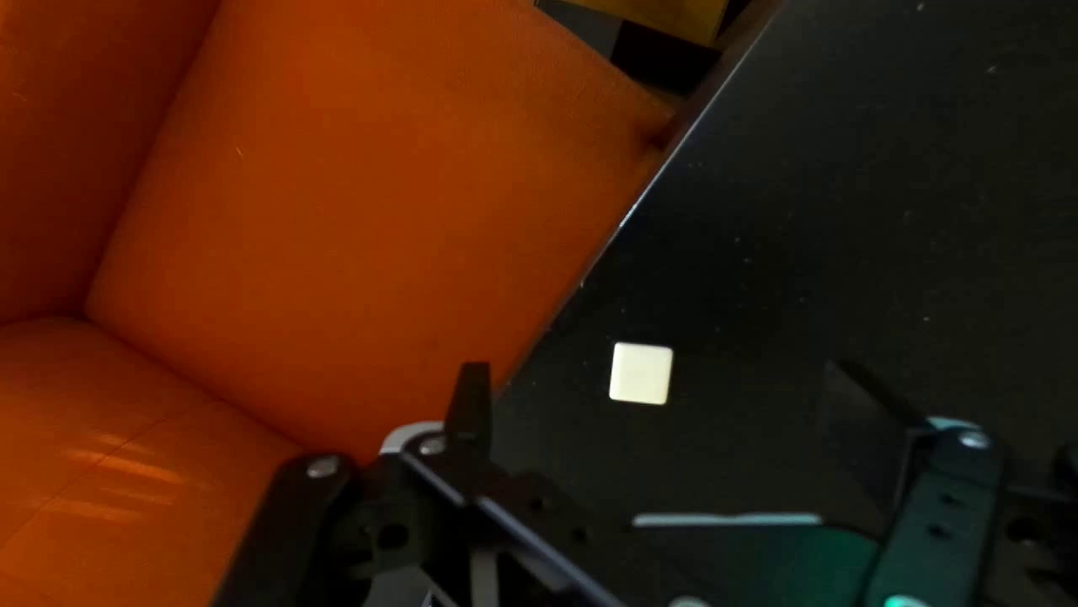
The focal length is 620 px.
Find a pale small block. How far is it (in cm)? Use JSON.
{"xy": [642, 365], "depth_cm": 21.0}
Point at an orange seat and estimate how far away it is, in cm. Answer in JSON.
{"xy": [323, 179], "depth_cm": 63.9}
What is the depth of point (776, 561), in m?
0.087
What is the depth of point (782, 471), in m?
0.212
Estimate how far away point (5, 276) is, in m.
0.589
